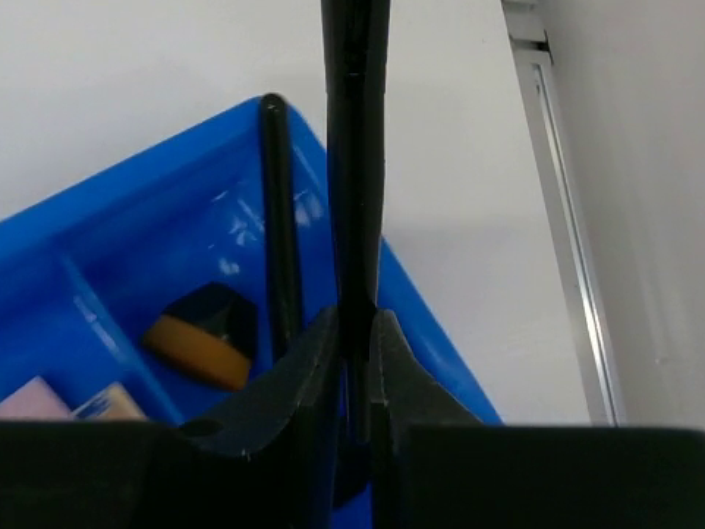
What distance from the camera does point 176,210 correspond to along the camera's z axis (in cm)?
25.1

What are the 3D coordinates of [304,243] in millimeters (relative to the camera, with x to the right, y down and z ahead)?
(-20, -9, 241)

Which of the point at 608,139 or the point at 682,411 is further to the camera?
the point at 608,139

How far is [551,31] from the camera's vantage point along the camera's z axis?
1.362ft

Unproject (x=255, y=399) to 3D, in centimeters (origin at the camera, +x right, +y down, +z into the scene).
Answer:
(-1.4, 2.0, 8.7)

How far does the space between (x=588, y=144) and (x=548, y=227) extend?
3.63 inches

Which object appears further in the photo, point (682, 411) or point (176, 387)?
point (682, 411)

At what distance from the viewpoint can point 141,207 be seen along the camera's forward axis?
20.8 cm

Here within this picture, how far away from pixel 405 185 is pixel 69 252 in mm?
179

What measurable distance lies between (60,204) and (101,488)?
161 millimetres

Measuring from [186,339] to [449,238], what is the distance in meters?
0.161

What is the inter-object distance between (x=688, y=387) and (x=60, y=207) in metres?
0.373

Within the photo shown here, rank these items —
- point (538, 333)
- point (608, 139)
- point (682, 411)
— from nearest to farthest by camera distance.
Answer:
point (538, 333)
point (682, 411)
point (608, 139)

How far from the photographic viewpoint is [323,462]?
0.298 feet

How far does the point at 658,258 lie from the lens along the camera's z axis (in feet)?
1.223

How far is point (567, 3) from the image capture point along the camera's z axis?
41.2 centimetres

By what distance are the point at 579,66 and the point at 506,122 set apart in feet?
0.333

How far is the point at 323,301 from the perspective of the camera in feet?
0.861

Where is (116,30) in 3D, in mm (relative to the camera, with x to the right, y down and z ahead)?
(-111, -110, 270)

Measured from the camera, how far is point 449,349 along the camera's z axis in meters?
0.216

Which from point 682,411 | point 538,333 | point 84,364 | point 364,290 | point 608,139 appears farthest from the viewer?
point 608,139

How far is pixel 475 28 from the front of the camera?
363 millimetres

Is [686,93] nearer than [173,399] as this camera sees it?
No
